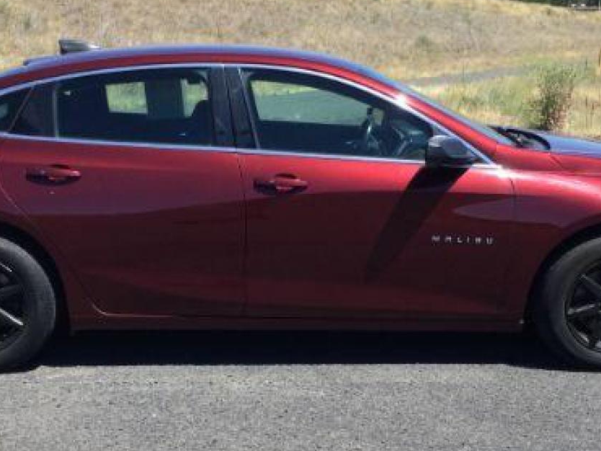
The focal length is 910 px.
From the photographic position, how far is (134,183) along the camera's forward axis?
4364 mm

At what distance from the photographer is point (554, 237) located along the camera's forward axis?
451 cm

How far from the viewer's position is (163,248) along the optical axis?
440cm

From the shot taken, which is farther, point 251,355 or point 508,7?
point 508,7

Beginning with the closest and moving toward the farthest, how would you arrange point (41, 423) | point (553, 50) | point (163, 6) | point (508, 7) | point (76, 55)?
point (41, 423), point (76, 55), point (163, 6), point (553, 50), point (508, 7)

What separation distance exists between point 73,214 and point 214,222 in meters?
0.68

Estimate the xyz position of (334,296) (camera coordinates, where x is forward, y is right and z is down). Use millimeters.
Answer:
(4493, 164, 349)

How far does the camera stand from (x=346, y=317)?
14.9 ft

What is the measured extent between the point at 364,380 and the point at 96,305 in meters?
1.38

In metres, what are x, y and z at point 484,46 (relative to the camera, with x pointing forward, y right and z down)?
(52.85, 10.43, -10.15)

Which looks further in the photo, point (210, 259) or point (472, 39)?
point (472, 39)

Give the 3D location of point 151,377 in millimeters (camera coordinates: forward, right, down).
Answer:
(4480, -737, 755)

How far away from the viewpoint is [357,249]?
4447 millimetres

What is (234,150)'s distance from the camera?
4.43 meters

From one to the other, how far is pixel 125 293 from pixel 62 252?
0.37 m

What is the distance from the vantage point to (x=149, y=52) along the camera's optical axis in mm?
4652

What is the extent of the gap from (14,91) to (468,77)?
2575 centimetres

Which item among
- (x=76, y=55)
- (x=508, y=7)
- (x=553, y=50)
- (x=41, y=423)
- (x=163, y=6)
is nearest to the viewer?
(x=41, y=423)

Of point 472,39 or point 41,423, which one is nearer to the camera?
point 41,423

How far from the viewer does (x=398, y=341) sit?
5.14 m

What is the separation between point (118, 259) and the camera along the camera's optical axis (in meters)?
4.41

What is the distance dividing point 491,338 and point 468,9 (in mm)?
60969

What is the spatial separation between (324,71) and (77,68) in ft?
4.03
